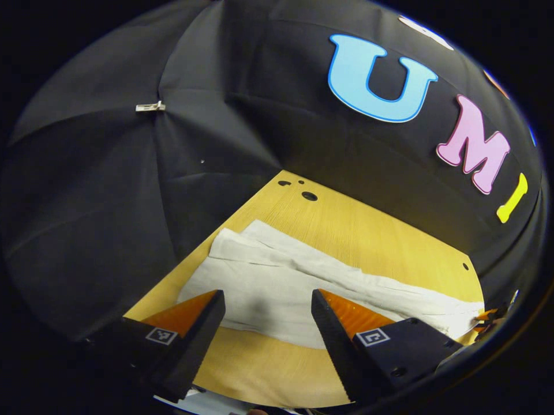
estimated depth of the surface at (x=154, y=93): 38.9 cm
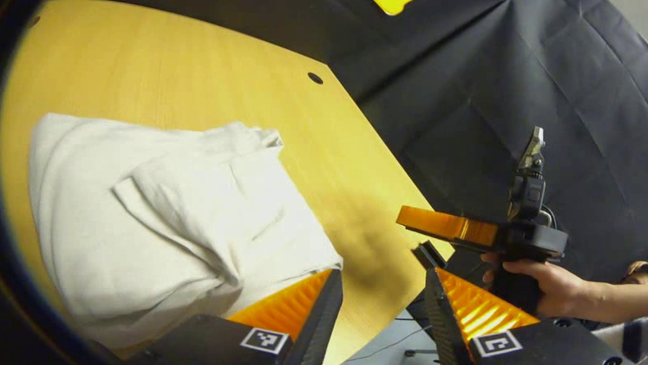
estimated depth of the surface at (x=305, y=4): 47.3 cm
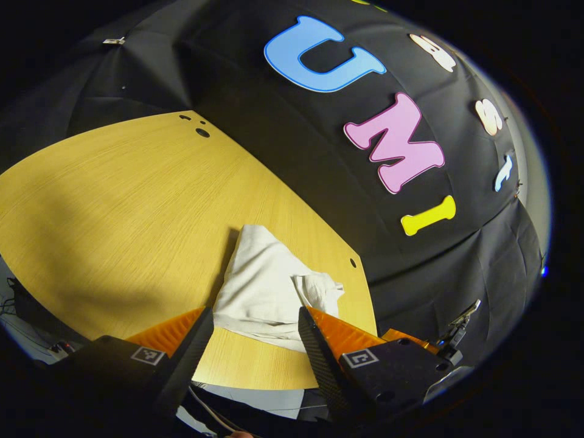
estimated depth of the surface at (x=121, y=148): 25.2 cm
